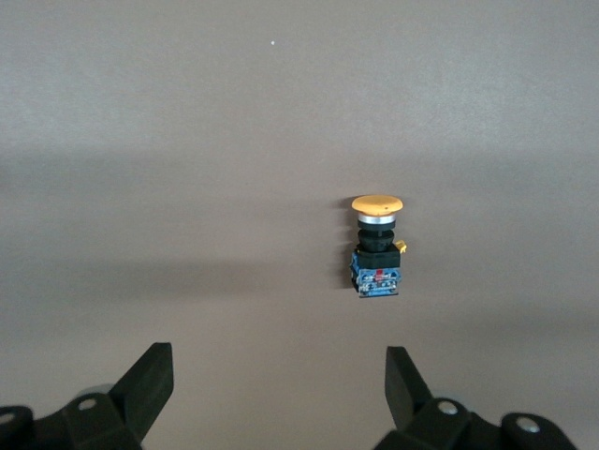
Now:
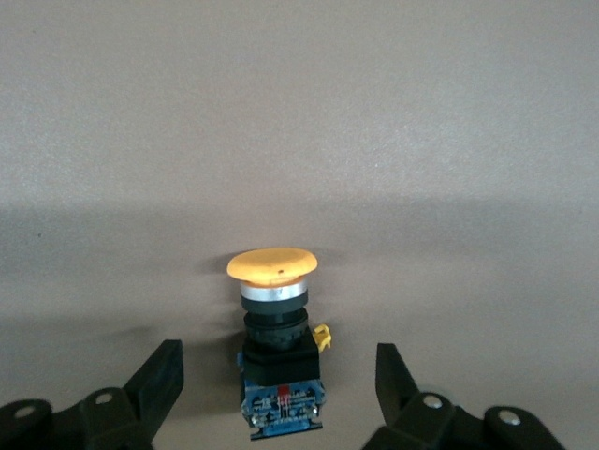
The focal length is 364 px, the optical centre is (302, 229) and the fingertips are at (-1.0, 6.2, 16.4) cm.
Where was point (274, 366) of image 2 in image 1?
[375, 259]
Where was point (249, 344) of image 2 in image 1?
[360, 247]
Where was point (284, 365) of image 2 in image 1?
[380, 258]
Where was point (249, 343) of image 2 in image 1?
[360, 247]
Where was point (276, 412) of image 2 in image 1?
[374, 284]
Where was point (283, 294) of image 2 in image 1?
[383, 221]
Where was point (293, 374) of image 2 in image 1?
[385, 264]
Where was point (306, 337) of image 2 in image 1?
[392, 245]
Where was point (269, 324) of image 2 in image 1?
[374, 236]
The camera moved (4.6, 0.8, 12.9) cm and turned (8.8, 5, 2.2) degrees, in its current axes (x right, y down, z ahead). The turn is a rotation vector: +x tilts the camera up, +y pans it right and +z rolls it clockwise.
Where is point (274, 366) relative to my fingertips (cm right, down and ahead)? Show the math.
Same point in image 1: (375, 259)
Lens distortion: small
With the camera's turn undone = (375, 259) rotated by (-8.8, -5, -2.2) degrees = (346, 313)
Parallax in x = 346 - 274 = 72 px
Pixels from centre = 346 - 302 = 44 px
Depth = (focal length * move right - pixels from centre * move ahead) / parallax = (364 * 4.6 - 44 * 12.9) / 72 = (1674.4 - 567.6) / 72 = 1106.8 / 72 = 15.4 cm
Right of the camera = (x - centre x) * depth / focal length = (274 - 302) * 15.4 / 364 = -1.2 cm
Down from the camera = (y - centre y) * depth / focal length = (366 - 229) * 15.4 / 364 = 5.8 cm
From the fingertips = (right, down, depth) - fingertips = (-1.2, 5.8, 15.4) - (-1.0, 6.2, 16.4) = (-0.2, -0.4, -1.0) cm
Would closing now pinch that exact spot? yes
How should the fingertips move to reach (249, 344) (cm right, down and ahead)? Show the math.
Same point in image 1: (360, 247)
Lens distortion: small
With the camera's turn undone = (360, 247) rotated by (-8.8, -5, -2.2) degrees = (330, 302)
Parallax in x = 330 - 249 = 81 px
Pixels from centre = 330 - 302 = 28 px
Depth = (focal length * move right - pixels from centre * move ahead) / parallax = (364 * 4.6 - 28 * 12.9) / 81 = (1674.4 - 361.2) / 81 = 1313.2 / 81 = 16.2 cm
Right of the camera = (x - centre x) * depth / focal length = (249 - 302) * 16.2 / 364 = -2.4 cm
Down from the camera = (y - centre y) * depth / focal length = (344 - 229) * 16.2 / 364 = 5.1 cm
From the fingertips = (right, down, depth) - fingertips = (-2.4, 5.1, 16.2) - (-1.0, 6.2, 16.4) = (-1.4, -1.1, -0.2) cm
Would closing now pinch that exact spot? maybe
